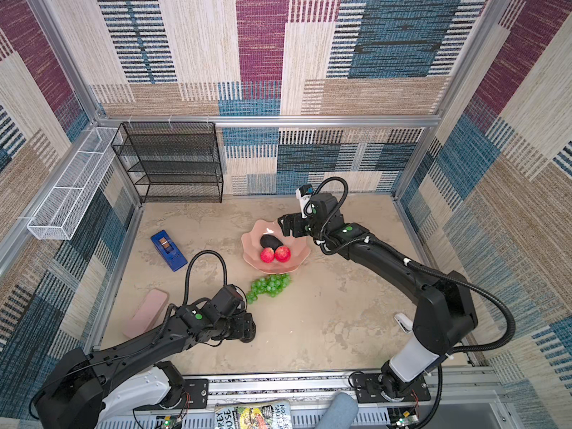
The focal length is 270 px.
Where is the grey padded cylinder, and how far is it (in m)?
(341, 411), 0.696 m
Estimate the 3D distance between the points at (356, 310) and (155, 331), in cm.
65.1
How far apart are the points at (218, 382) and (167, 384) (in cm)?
20.5
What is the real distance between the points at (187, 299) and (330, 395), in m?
0.481
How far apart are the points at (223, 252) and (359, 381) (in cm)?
60.6
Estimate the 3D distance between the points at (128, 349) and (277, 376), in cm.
47.5
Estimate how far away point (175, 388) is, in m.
0.655
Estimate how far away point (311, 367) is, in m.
0.797
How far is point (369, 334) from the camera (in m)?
0.852
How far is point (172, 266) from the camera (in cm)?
98.3
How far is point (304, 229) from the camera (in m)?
0.765
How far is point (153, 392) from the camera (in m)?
0.600
